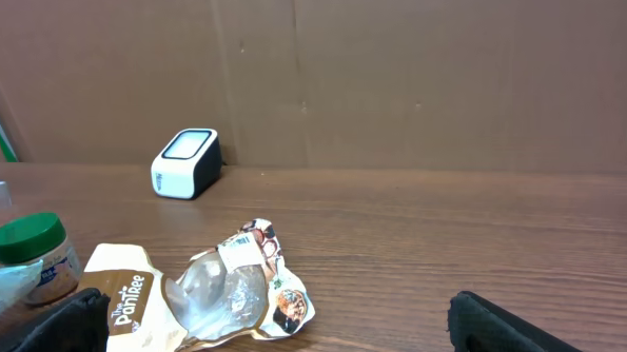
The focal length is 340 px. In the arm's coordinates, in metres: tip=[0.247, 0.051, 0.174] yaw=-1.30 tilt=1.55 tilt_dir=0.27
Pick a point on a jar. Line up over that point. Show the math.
Jar: at (31, 239)
Spot straight below the gripper: below the image
Offset right in the image ≈ -0.278 m
Offset up in the image ≈ 0.218 m
Image right, in the arm's axes = (cos(yaw), sin(yaw)) = (cos(-1.30), sin(-1.30)) = (0.267, -0.964)
Image up, in the arm's axes = (-sin(yaw), cos(yaw)) = (0.964, 0.267)
Move = offset right × image right + offset up × image up = -0.278 × (0.267, -0.964) + 0.218 × (0.964, 0.267) = (0.136, 0.326) m
Goal = tip + move = (0.247, 0.051) + (0.136, 0.326) = (0.383, 0.377) m
Length of the move = √(0.136² + 0.326²) = 0.353 m
Lined up before moving (within 0.02 m)? 0.353 ≥ 0.02, so no
